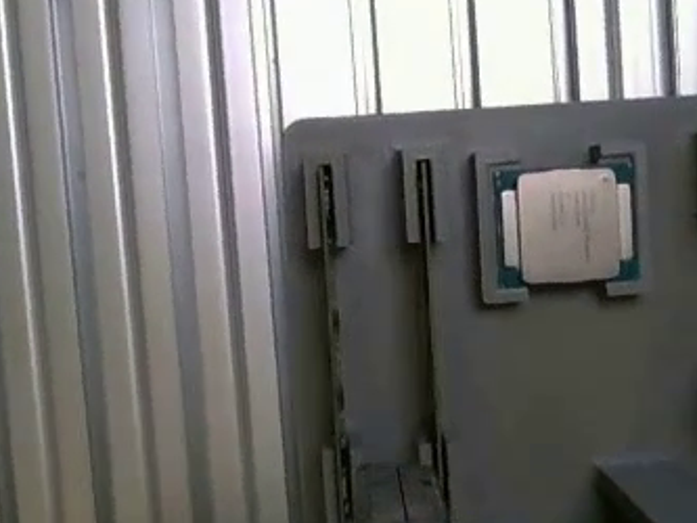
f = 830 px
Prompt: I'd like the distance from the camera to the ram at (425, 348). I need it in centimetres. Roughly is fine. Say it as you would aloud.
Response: thirty-three centimetres

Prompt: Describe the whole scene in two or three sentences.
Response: A dark grey panel holds a square chip with a silver metal lid in a bracket, and to its left two thin boards stand edge-on in narrow vertical holders. A ridged, pale metallic surface runs down the left side, and bright light shows above the panel between dark vertical lines.

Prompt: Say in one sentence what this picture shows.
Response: It shows computer parts, including a processor chip and two thin upright boards, held in a grey panel beside a ridged metallic surface.

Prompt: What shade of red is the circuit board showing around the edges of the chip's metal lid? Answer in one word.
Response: Teal

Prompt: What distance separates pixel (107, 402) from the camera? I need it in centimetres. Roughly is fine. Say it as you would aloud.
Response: thirty-three centimetres

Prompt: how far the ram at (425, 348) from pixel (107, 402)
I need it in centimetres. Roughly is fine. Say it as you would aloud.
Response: thirteen centimetres

